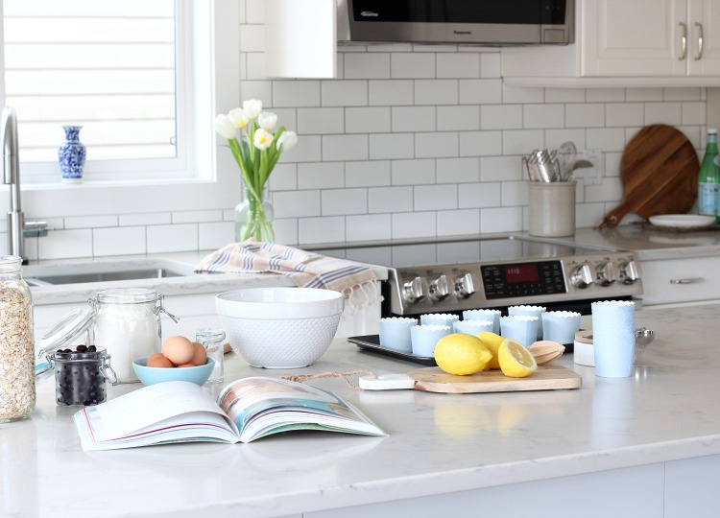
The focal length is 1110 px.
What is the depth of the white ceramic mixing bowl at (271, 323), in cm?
199.0
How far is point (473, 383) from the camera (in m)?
1.84
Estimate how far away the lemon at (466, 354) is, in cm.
186.9
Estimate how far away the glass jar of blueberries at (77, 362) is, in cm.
175.3
